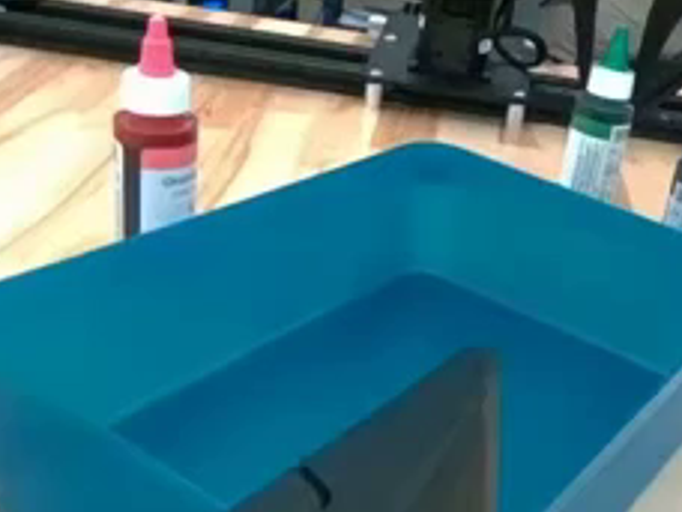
1. What's the z-distance of the point at (312,199) from the camera?
[A] 627 mm [B] 294 mm [C] 430 mm
C
2. The point at (578,330) and the point at (43,285): which one is nearer to the camera?
[A] the point at (578,330) [B] the point at (43,285)
B
3. Please report the distance between the lens and the point at (465,205).
[A] 750 mm [B] 476 mm [C] 1867 mm [D] 1183 mm
B
4. How far from the camera would you say the point at (249,351) is?
[A] 426 mm [B] 712 mm
A
5. which one closer to camera, the point at (545,208) or the point at (342,489)?
[A] the point at (342,489) [B] the point at (545,208)
A
